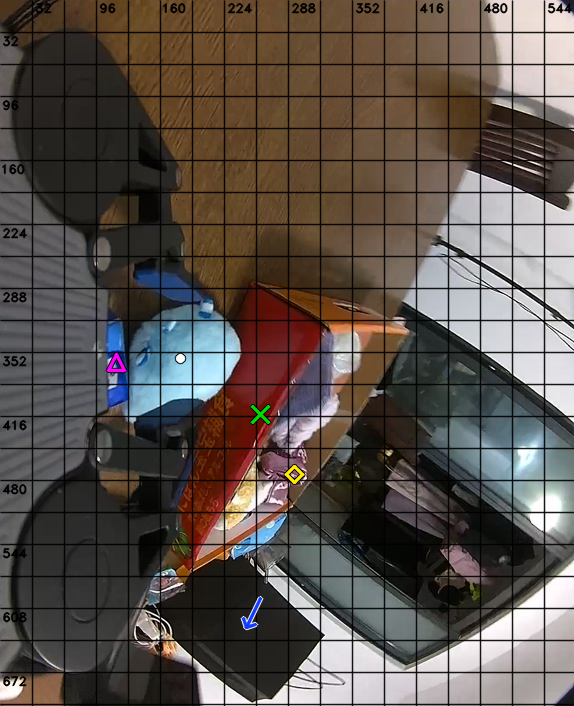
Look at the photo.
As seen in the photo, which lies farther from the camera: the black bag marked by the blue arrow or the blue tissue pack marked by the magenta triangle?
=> the black bag
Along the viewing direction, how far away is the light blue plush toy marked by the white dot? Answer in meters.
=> 0.177 metres
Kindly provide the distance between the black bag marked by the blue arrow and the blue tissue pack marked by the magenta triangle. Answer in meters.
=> 0.662 metres
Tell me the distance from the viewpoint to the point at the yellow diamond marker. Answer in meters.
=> 0.411 metres
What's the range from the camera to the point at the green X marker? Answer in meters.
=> 0.233 metres
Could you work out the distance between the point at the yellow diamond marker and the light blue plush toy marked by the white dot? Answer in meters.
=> 0.291 metres
